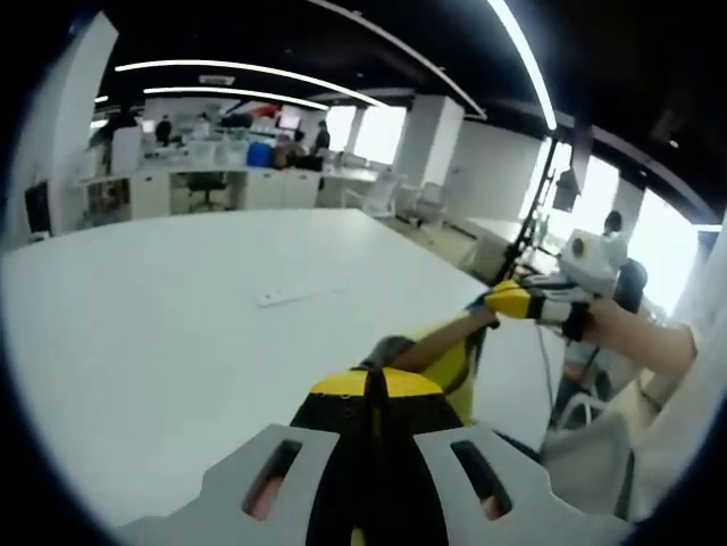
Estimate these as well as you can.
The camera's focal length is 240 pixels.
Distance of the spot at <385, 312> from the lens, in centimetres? The camera is 55.1 cm from the spot at <385, 312>.
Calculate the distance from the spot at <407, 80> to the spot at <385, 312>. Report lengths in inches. Somewhere around 190.8 in.
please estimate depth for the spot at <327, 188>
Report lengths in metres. That's 3.796 m.
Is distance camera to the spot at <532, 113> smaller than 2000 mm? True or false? false
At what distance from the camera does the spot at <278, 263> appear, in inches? Looks like 24.2 in.
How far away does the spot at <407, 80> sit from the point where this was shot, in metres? 3.613 m, roughly.
